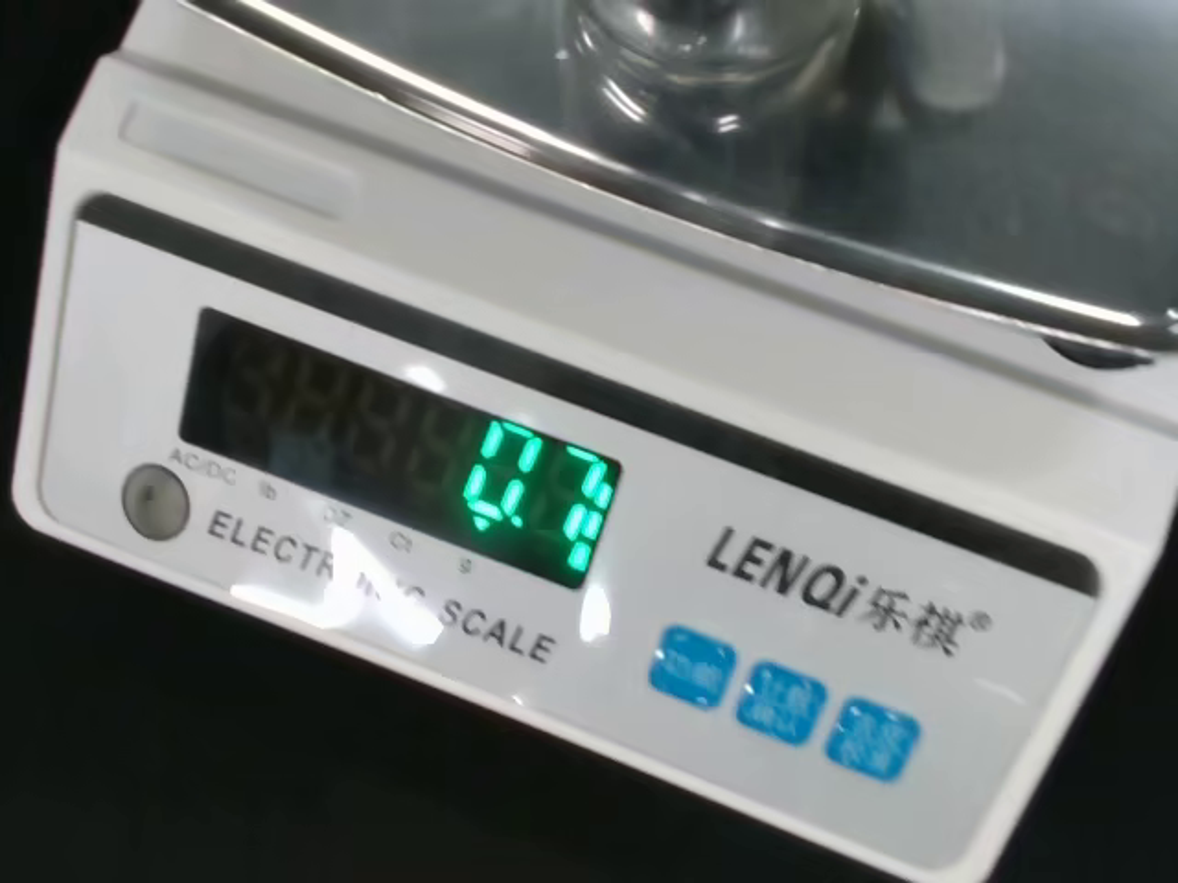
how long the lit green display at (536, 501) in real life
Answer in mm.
76 millimetres
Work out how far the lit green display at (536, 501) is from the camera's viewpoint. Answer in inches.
7.5 inches
